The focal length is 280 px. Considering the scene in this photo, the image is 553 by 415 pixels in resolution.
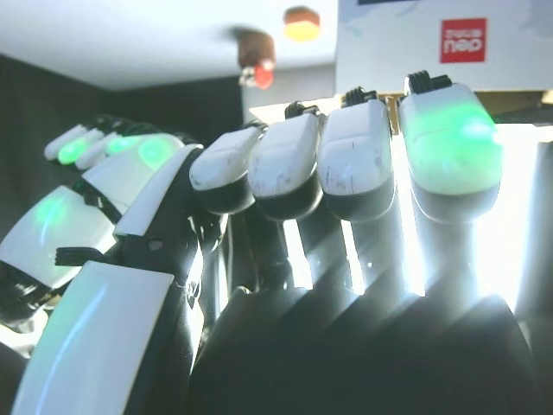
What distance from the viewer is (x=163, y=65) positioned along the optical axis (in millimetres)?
441

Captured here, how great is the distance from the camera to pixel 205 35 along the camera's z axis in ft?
1.177

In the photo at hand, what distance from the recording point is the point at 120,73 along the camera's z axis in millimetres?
473

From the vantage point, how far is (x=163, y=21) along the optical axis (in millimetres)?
328

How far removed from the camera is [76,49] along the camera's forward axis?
38.9 cm

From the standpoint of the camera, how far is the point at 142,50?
39.6 centimetres

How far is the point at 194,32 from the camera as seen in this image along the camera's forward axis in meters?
0.352

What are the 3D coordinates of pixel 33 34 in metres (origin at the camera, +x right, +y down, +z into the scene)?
(-0.332, -0.232, 0.346)

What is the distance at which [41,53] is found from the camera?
1.306 feet

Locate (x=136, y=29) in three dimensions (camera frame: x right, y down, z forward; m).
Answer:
(-0.193, -0.230, 0.343)

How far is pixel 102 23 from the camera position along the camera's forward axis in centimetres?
32.9

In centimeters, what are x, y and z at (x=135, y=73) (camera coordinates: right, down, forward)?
(-26.8, -24.0, 47.3)
